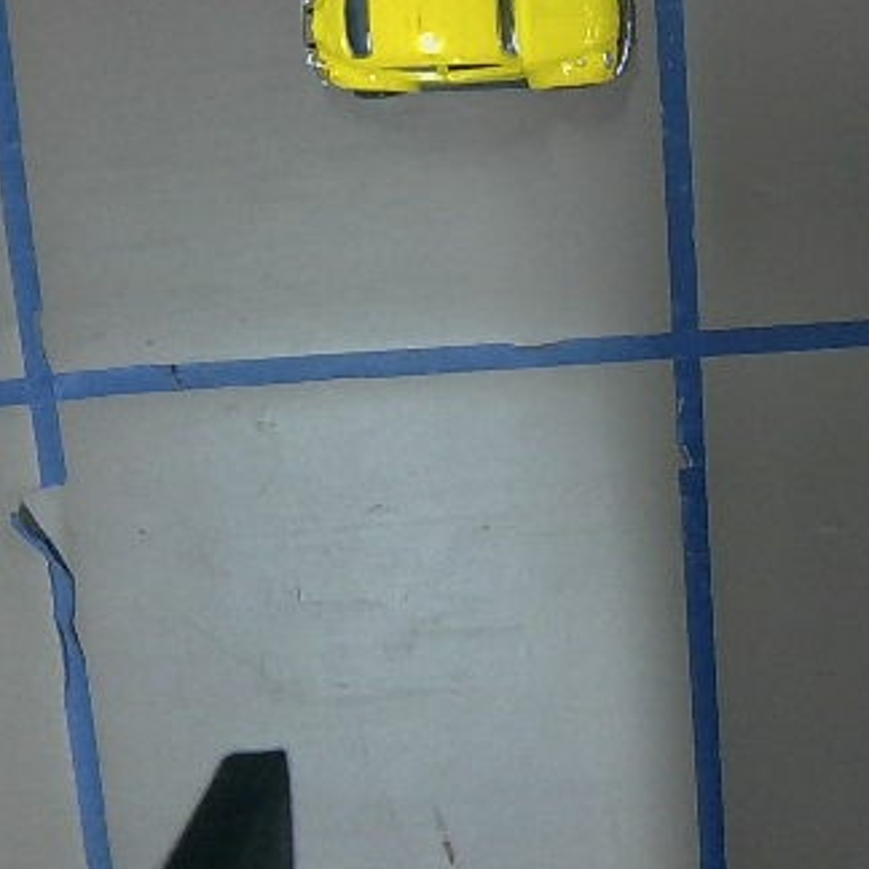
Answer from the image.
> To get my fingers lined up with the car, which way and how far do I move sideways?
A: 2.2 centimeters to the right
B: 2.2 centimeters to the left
B
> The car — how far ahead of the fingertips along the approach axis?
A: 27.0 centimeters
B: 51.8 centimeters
A
